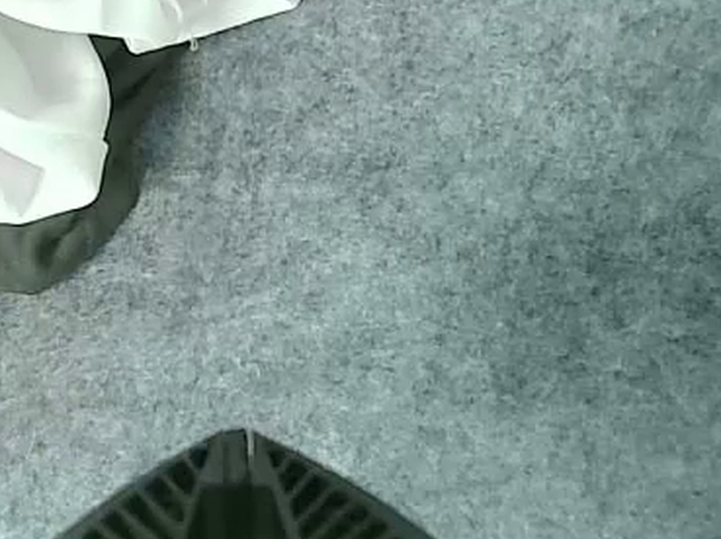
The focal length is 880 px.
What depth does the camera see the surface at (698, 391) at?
That's 21.9 cm.

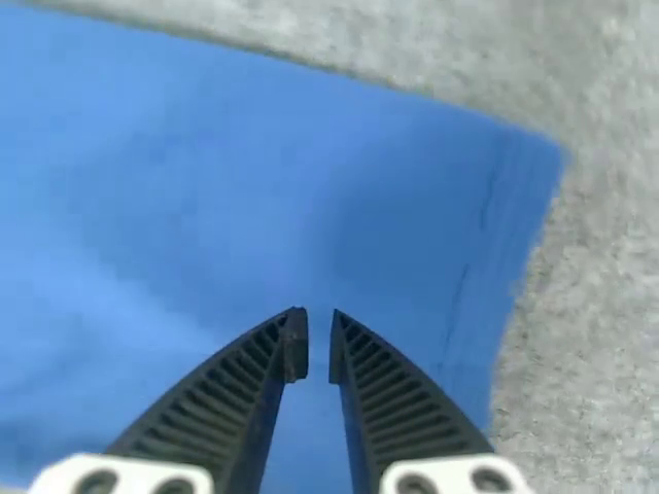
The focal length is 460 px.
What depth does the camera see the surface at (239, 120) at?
That's 14.5 cm.

